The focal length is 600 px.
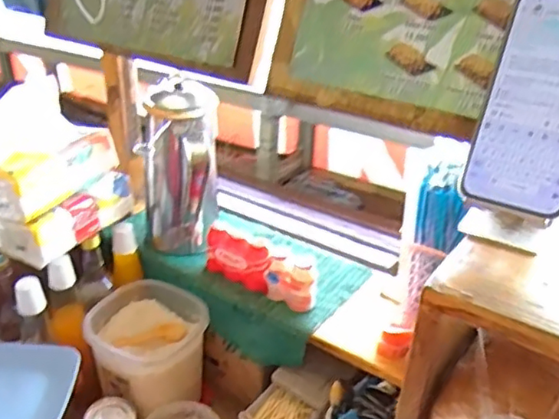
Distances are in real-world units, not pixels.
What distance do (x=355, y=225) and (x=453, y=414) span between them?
1.863 metres

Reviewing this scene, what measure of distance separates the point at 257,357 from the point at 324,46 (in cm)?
48.7

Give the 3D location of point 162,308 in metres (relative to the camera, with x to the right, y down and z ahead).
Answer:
(-0.193, 0.162, 0.958)

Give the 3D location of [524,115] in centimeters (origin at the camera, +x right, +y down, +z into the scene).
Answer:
(18.6, -7.2, 48.3)

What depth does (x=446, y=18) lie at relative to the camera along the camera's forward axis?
534mm

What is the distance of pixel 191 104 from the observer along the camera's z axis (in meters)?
0.896

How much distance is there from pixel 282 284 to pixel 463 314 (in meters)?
0.424

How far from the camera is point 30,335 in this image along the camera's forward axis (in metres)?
0.864

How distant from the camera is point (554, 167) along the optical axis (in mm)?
474

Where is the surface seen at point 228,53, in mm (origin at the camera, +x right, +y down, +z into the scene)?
(-57, -169, 646)

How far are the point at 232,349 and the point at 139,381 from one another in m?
0.160

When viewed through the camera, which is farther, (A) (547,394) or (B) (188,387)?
(B) (188,387)

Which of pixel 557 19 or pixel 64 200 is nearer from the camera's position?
pixel 557 19

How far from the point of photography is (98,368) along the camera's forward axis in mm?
874

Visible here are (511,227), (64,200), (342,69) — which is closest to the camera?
(511,227)

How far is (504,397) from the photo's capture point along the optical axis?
19.09 inches

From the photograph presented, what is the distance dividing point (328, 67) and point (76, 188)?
44.1 centimetres

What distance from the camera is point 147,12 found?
2.324 feet

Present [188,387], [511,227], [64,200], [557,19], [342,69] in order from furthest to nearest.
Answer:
[188,387] → [64,200] → [342,69] → [511,227] → [557,19]

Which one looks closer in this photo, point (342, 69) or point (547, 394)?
point (547, 394)

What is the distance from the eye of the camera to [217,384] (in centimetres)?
97.1

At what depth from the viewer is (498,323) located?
0.428 m

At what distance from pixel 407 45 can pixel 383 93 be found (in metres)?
0.046
